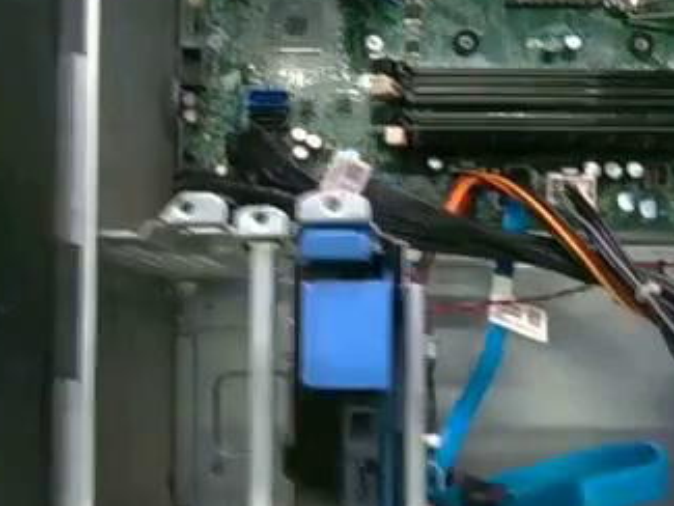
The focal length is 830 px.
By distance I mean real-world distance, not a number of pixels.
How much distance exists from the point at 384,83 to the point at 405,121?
17 mm

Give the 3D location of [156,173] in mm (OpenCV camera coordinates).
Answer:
(-65, -29, 313)

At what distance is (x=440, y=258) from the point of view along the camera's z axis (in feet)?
0.980

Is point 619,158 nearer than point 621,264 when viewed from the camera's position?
No

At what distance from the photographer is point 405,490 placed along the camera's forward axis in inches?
8.20

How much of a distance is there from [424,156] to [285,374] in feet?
0.524

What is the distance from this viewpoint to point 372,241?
8.07 inches

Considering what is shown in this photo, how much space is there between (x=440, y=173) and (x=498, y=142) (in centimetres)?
2.8

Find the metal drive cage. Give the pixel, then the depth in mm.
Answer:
[220,426], 356 mm

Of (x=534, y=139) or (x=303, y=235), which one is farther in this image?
(x=534, y=139)

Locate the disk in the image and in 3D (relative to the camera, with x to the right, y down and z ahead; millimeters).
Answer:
(341, 322), at (1, 17, 202)

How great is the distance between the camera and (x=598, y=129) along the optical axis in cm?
32.9

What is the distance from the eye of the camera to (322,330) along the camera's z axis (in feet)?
0.664

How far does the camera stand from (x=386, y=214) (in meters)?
0.280

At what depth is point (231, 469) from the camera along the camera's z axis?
0.353 m

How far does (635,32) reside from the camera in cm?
34.5

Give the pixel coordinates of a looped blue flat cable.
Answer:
[573,484]

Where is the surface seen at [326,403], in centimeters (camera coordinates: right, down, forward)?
(-0.2, 3.7, 20.4)

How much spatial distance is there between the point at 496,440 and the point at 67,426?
0.680 feet

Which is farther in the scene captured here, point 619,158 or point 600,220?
point 619,158
